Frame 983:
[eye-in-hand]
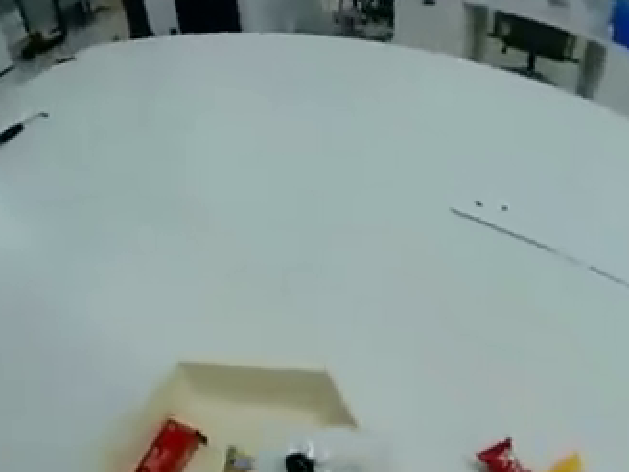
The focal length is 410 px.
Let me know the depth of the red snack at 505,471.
approximately 21.9 centimeters
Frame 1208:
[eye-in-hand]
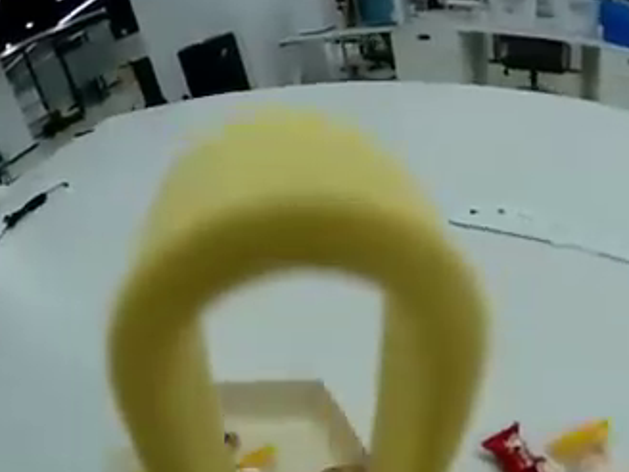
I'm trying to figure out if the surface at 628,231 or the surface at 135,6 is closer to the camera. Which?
the surface at 628,231
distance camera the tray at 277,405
approximately 27.5 centimeters
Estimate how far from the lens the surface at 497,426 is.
approximately 24.0 centimeters
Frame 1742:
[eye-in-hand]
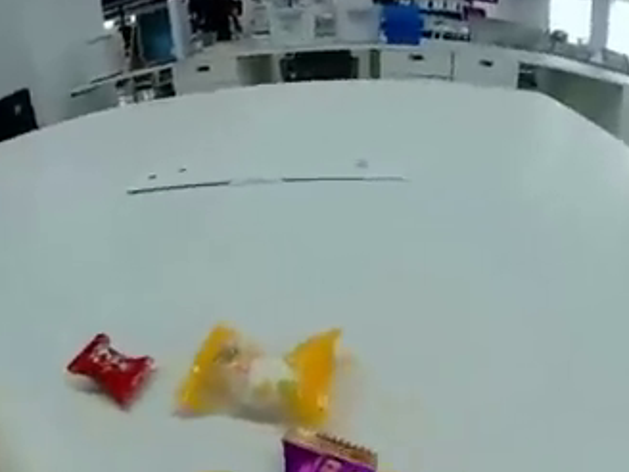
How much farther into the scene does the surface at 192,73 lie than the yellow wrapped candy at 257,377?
approximately 189.8 centimeters
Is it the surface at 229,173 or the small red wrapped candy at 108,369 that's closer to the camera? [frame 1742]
the small red wrapped candy at 108,369
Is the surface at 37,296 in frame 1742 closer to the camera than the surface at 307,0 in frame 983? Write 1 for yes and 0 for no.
1
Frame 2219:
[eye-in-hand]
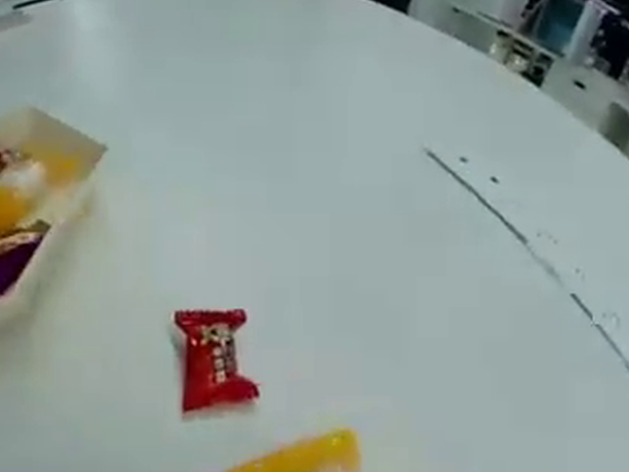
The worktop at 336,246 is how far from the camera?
approximately 22.8 centimeters
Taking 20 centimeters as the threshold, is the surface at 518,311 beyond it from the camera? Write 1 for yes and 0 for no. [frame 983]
1
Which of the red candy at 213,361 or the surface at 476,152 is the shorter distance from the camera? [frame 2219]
the red candy at 213,361
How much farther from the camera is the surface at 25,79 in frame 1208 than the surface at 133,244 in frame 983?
442.7 centimeters
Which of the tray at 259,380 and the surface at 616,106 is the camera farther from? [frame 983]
the surface at 616,106
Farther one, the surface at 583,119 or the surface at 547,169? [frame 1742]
the surface at 583,119
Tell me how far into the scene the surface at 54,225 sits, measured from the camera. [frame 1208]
approximately 72.7 centimeters
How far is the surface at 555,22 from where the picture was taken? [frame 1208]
approximately 168.1 centimeters
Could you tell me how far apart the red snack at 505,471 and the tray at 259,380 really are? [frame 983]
approximately 18.8 centimeters
